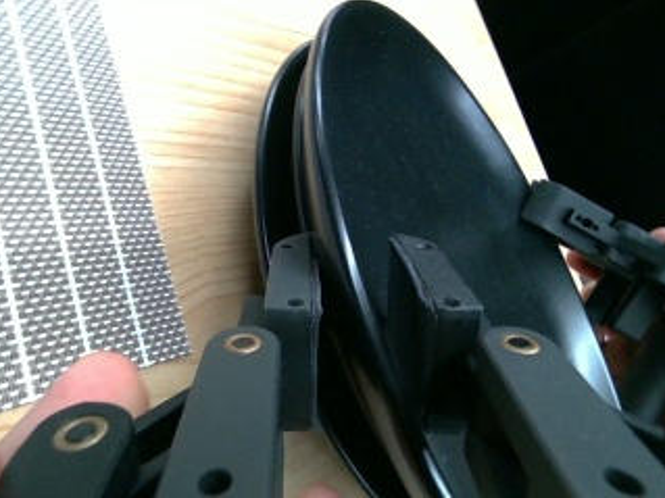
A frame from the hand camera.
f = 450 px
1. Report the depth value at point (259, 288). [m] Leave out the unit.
0.145
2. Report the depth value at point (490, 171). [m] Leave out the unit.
0.235
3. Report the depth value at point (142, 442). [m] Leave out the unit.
0.061
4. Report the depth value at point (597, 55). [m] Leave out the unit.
1.068
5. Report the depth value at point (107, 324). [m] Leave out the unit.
0.106
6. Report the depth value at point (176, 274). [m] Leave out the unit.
0.124
